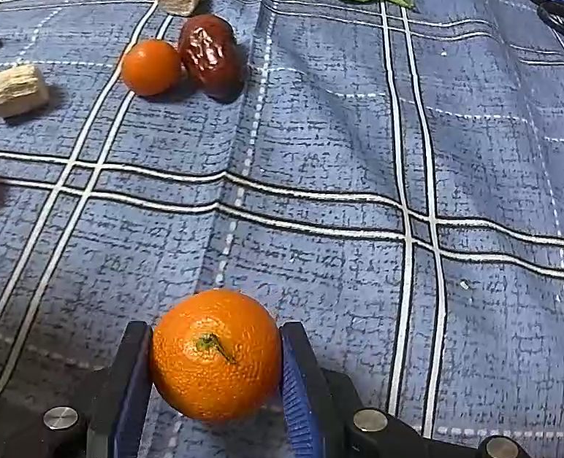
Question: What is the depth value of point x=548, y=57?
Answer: About 25.7cm

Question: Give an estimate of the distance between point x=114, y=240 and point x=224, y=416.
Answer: About 9.7cm

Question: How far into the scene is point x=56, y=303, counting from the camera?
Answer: About 15.4cm

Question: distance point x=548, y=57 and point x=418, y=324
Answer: About 22.6cm

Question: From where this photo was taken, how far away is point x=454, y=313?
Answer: About 16.3cm

